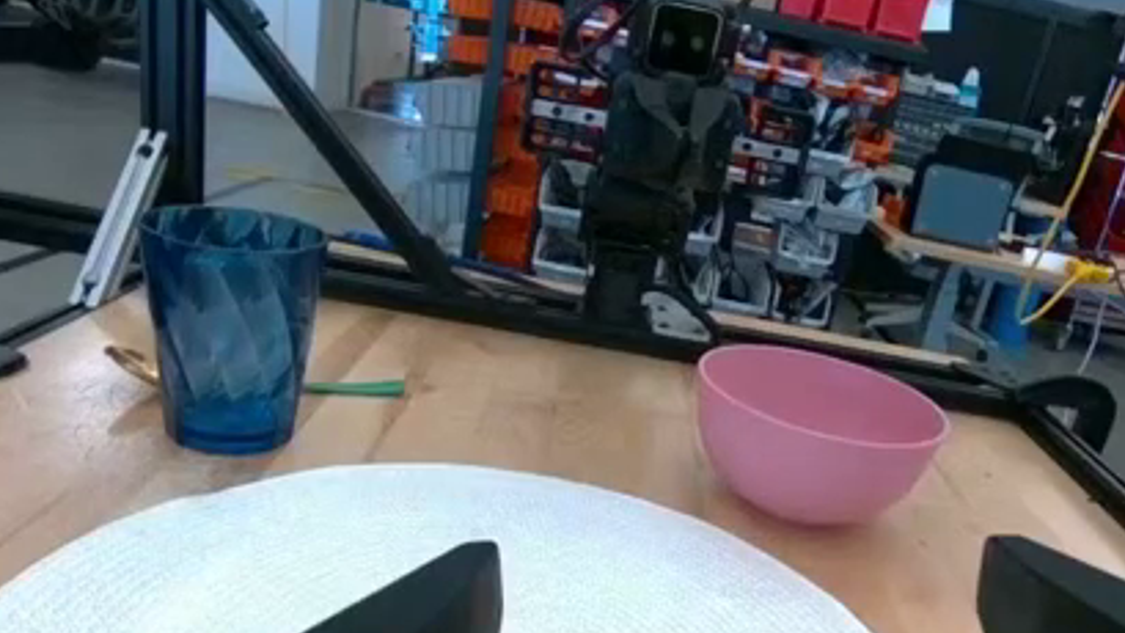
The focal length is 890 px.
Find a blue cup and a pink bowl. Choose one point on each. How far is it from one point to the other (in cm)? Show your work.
Blue cup: pixel (235, 260), depth ≈ 42.5 cm
Pink bowl: pixel (815, 474), depth ≈ 47.2 cm
Difference in the image plane ≈ 30.5 cm
Depth difference = 47.2 - 42.5 = 4.7 cm
Total distance = sqrt(difference in the image plane^2 + depth difference^2) = sqrt(30.5^2 + 4.7^2) = 30.9 cm
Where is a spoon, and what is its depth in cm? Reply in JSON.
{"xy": [361, 389], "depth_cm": 57.1}
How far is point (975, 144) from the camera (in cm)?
225.6
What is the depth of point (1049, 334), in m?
4.110
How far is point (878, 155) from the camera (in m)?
2.264
